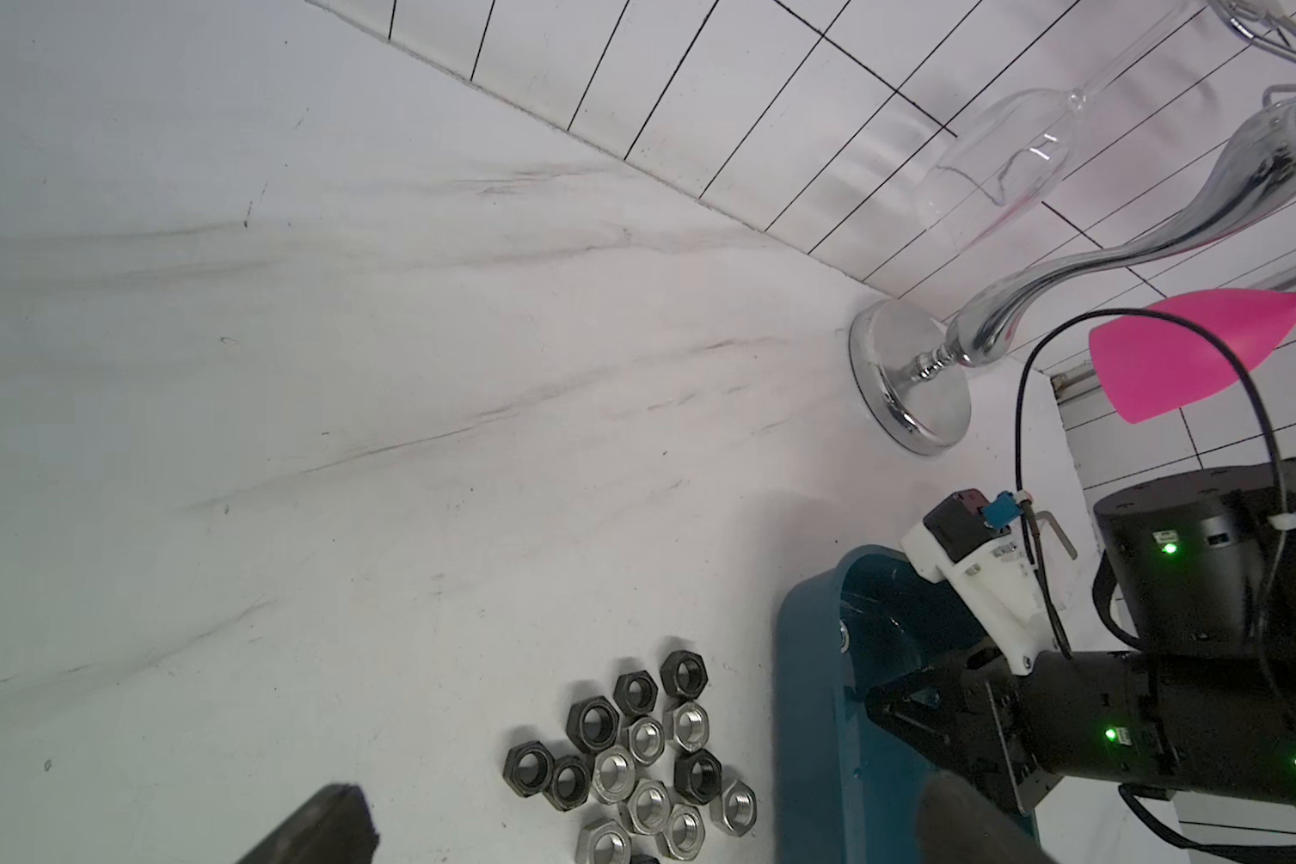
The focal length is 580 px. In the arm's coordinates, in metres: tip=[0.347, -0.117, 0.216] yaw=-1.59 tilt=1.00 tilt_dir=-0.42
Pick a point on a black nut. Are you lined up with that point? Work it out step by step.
Black nut: pixel (697, 771)
Going straight down, the gripper lands at: (382, 768)
Error right in the image ~ 0.169 m
Error up in the image ~ -0.003 m
Image right, in the arm's axes = (cos(yaw), sin(yaw)) = (cos(-1.59), sin(-1.59)) = (-0.019, -1.000)
Image up, in the arm's axes = (-sin(yaw), cos(yaw)) = (1.000, -0.019)
Move = error right * image right + error up * image up = 0.169 * (-0.019, -1.000) + (-0.003) * (1.000, -0.019) = (-0.006, -0.169) m
New position = tip + move = (0.347, -0.117) + (-0.006, -0.169) = (0.341, -0.286) m
Distance to move = sqrt((-0.006)**2 + (-0.169)**2) = 0.169 m
Lined up (within 0.02 m)? 0.169 >= 0.02, so no
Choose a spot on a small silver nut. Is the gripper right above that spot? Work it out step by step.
Small silver nut: pixel (606, 847)
Going straight down, the gripper lands at: (382, 768)
Error right in the image ~ 0.112 m
Error up in the image ~ -0.034 m
Image right, in the arm's axes = (cos(yaw), sin(yaw)) = (cos(-1.59), sin(-1.59)) = (-0.019, -1.000)
Image up, in the arm's axes = (-sin(yaw), cos(yaw)) = (1.000, -0.019)
Move = error right * image right + error up * image up = 0.112 * (-0.019, -1.000) + (-0.034) * (1.000, -0.019) = (-0.036, -0.111) m
New position = tip + move = (0.347, -0.117) + (-0.036, -0.111) = (0.311, -0.228) m
Distance to move = sqrt((-0.036)**2 + (-0.111)**2) = 0.117 m
Lined up (within 0.02 m)? 0.117 >= 0.02, so no
